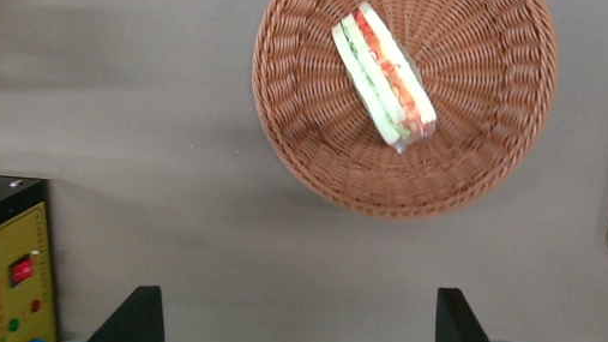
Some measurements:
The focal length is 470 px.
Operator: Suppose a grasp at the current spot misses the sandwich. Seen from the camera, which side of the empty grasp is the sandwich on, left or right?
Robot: Right.
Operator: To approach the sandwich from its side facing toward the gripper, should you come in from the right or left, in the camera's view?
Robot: Left.
